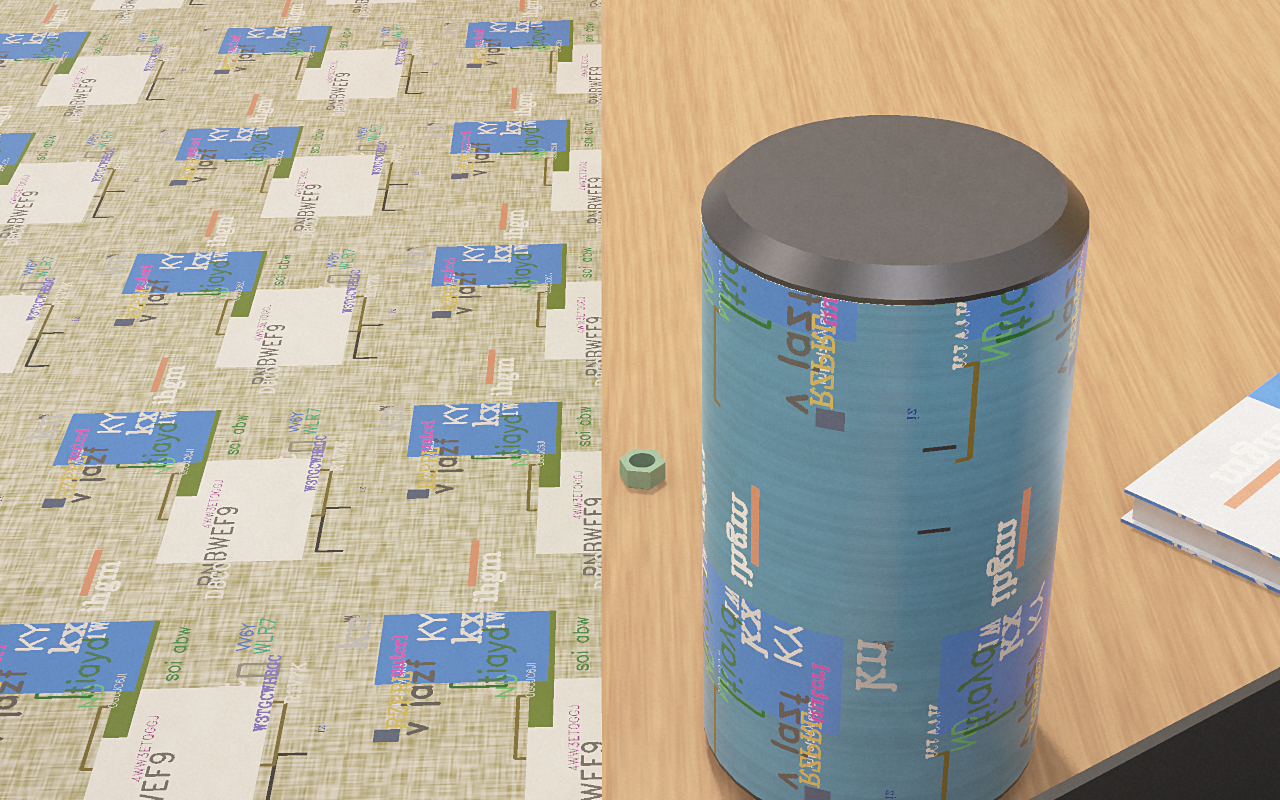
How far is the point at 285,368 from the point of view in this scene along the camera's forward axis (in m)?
2.152

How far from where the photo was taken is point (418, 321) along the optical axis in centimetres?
223.0

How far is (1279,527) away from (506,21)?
2.573 m

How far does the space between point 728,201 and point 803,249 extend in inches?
0.83

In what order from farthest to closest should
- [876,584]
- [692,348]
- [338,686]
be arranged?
[338,686] > [692,348] > [876,584]

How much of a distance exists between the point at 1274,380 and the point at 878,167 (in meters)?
0.194

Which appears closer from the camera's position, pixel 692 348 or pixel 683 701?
pixel 683 701

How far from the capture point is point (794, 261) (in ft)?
1.105

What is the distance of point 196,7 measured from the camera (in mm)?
3021

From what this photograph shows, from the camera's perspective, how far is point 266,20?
297.2 centimetres

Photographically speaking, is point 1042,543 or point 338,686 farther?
point 338,686

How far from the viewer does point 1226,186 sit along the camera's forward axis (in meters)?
0.627

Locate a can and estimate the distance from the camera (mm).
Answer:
(883,454), 346 mm

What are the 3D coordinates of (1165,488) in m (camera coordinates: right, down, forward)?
(0.120, 0.020, 0.476)

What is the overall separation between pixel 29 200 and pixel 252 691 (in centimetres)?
100.3

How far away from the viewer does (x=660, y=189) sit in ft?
2.074

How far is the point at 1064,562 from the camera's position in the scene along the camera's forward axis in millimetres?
468

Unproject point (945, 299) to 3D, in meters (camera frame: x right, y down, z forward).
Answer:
(0.048, -0.016, 0.331)
